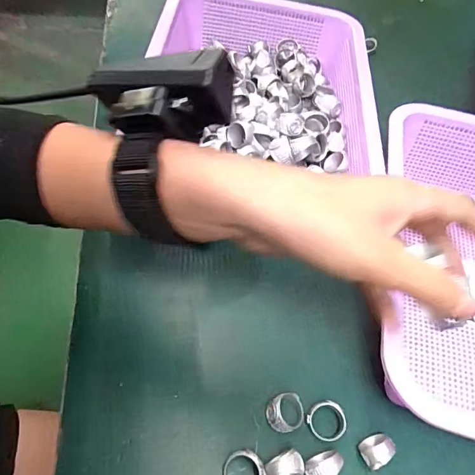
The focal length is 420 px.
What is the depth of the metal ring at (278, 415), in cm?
30.5
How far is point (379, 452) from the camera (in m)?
0.282
